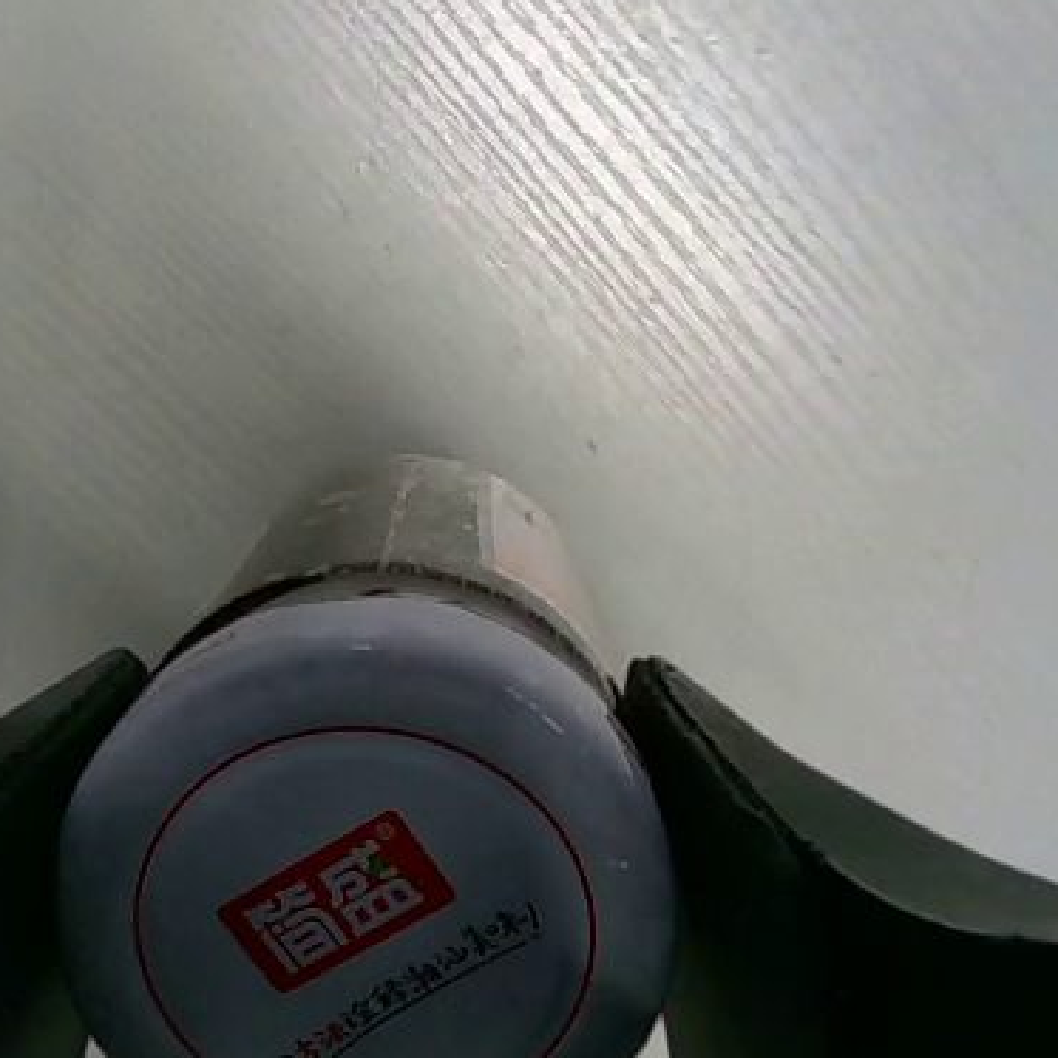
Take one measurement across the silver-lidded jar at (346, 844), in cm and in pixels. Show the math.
Real size ≈ 5.6 cm
Edges: (63, 940), (630, 749)
Size in pixels = √((630 − 63)² + (940 − 749)²) = 598 px
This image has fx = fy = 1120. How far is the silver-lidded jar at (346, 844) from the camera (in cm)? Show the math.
Distance from the camera = focal length × real size ÷ size in pixels = 1120 × 5.6 ÷ 598 = 10.5 cm
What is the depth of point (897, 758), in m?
0.243
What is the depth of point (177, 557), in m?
0.232
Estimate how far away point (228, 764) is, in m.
0.099
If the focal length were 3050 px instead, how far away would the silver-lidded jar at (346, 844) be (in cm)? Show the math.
Distance from the camera = focal length × real size ÷ size in pixels = 3050 × 5.6 ÷ 598 = 28.6 cm
